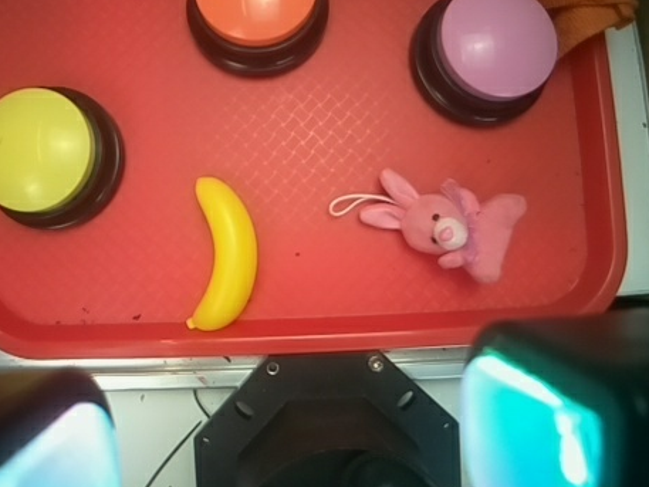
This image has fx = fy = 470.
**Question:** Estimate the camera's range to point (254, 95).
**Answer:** About 28.7 cm from the camera.

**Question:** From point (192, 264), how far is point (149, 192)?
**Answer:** 5.2 cm or so.

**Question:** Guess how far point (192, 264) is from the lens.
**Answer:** 28.0 cm, roughly.

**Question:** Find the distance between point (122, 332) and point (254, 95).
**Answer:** About 16.5 cm, straight-line.

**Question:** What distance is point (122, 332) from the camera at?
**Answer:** Close to 27.0 cm.

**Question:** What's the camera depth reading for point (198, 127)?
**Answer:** Somewhere near 28.3 cm.

